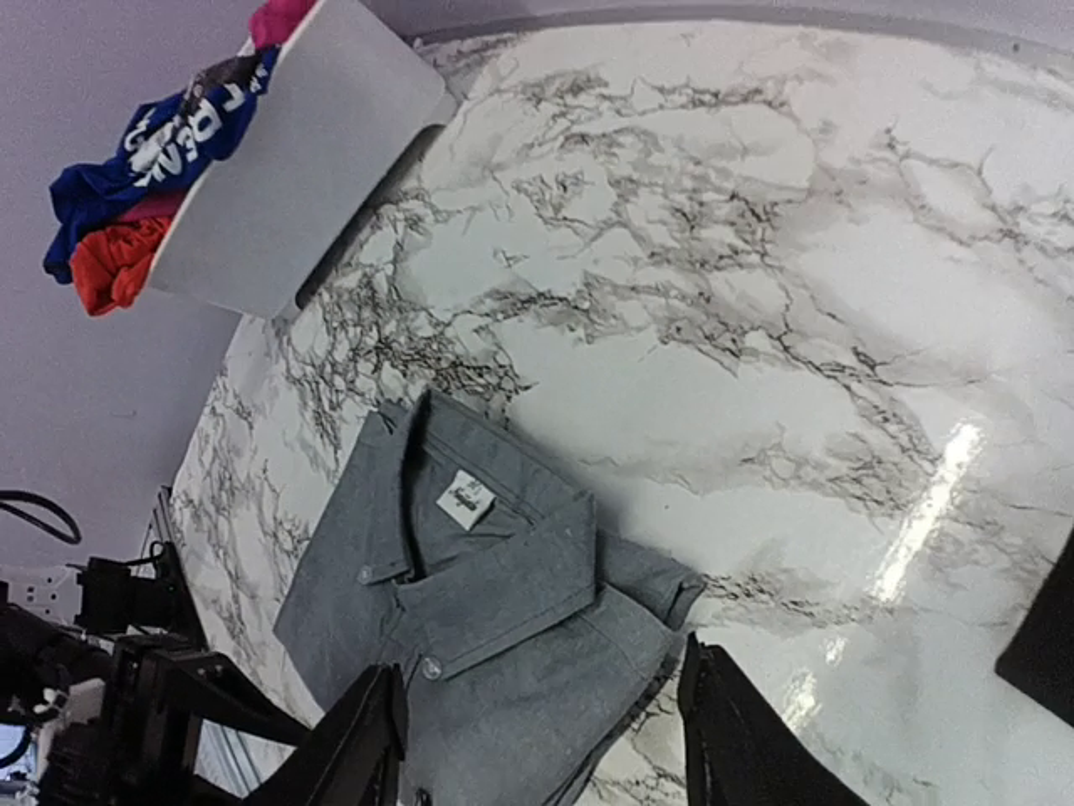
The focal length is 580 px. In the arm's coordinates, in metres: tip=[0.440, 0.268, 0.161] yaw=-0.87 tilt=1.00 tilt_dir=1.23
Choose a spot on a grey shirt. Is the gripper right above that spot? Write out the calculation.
Grey shirt: at (527, 625)
Spot straight below the gripper: (769, 630)
Gap right in the image ≈ -0.099 m
Gap up in the image ≈ 0.009 m
Image right, in the arm's axes = (cos(yaw), sin(yaw)) = (cos(-0.87), sin(-0.87)) = (0.645, -0.764)
Image up, in the arm's axes = (-sin(yaw), cos(yaw)) = (0.764, 0.645)
Move = gap right · image right + gap up · image up = -0.099 · (0.645, -0.764) + 0.009 · (0.764, 0.645) = (-0.057, 0.081) m
New position = tip + move = (0.440, 0.268) + (-0.057, 0.081) = (0.383, 0.349) m
Length of the move = √((-0.057)² + 0.081²) = 0.099 m
Lined up (within 0.02 m)? 0.099 ≥ 0.02, so no
